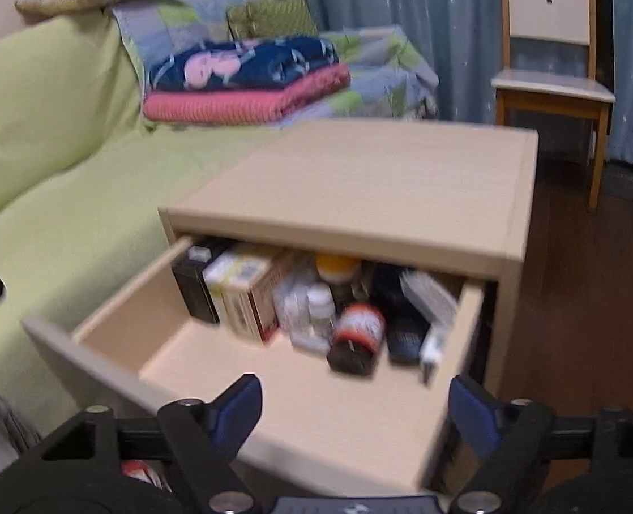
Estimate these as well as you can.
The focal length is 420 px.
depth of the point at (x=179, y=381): 424 mm
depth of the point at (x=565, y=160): 1538 mm
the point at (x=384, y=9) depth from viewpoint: 1585 mm
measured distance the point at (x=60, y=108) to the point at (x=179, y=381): 959 mm
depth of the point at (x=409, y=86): 1515 mm
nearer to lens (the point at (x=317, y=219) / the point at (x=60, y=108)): the point at (x=317, y=219)
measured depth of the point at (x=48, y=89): 925 mm
